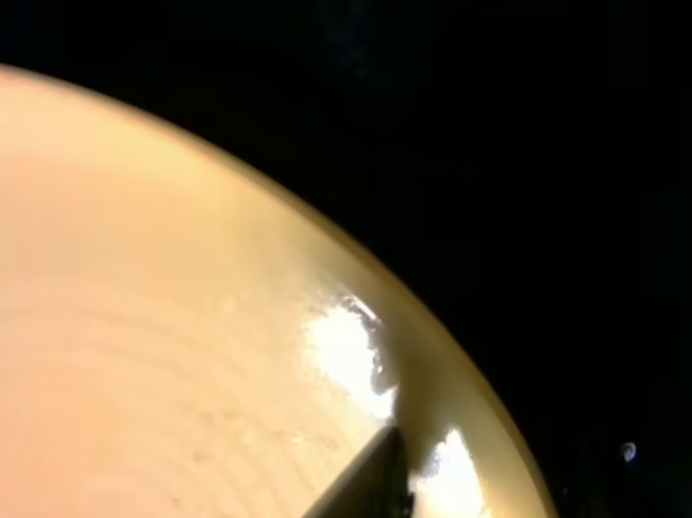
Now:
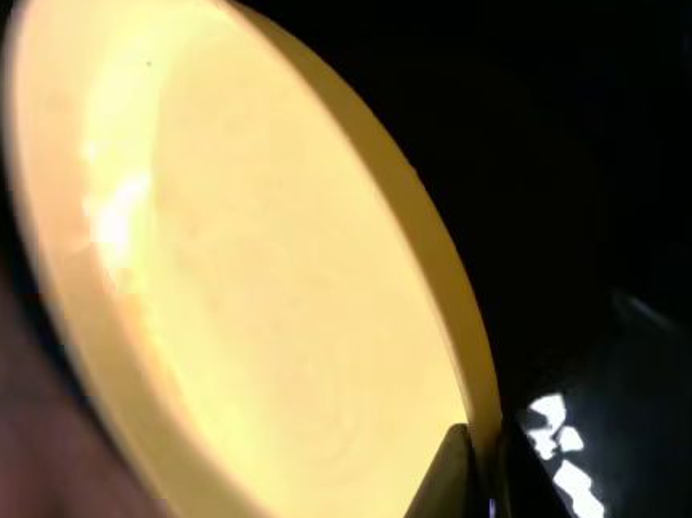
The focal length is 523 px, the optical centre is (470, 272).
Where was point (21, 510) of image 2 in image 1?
out of view
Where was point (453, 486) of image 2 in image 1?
on the gripper
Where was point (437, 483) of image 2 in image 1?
on the gripper
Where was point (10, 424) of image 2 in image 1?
out of view
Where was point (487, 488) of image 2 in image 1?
on the gripper
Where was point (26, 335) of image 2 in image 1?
out of view
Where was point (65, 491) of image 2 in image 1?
out of view
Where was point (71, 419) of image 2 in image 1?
out of view
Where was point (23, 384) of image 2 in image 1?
out of view
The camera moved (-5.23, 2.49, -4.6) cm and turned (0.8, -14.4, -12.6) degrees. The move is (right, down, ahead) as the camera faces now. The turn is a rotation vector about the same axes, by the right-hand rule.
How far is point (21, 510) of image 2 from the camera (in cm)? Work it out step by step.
In image 1: out of view, so can't triangulate
Estimated depth ≈ 35.1 cm
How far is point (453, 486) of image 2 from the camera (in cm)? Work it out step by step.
In image 1: it moves with the camera, so can't triangulate
Estimated depth ≈ 6.9 cm
